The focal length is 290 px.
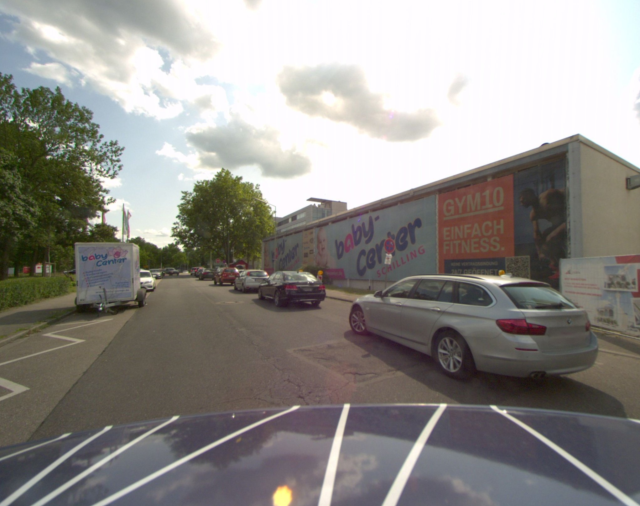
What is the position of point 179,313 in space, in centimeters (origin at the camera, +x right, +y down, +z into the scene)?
(-506, 224, 1098)

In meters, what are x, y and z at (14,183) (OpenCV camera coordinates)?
(-21.76, -4.94, 23.02)

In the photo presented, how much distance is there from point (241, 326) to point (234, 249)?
62071 millimetres

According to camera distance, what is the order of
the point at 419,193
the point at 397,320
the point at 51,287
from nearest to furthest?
the point at 397,320, the point at 51,287, the point at 419,193

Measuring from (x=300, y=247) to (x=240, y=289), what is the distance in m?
20.7

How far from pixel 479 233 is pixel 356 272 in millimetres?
12982

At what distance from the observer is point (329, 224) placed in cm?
3221

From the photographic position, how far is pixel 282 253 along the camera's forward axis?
46.2m

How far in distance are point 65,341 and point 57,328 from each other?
2.56 meters

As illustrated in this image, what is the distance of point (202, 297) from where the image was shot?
1655cm

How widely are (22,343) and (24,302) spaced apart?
731cm

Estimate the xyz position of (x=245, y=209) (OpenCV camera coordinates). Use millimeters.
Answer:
(-14725, -8637, 59906)

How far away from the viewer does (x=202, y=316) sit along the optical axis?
10242 mm

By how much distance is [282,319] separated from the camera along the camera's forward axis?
940cm

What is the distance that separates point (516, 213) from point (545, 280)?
3.59 meters

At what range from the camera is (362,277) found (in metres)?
26.0

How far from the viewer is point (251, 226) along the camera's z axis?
5937 cm

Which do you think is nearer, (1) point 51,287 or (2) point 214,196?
(1) point 51,287

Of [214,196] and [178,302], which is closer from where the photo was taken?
[178,302]

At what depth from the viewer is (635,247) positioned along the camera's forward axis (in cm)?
1388

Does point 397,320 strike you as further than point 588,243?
No

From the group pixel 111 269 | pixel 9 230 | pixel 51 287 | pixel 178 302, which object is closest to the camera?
pixel 111 269

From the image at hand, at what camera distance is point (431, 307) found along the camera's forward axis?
471 centimetres
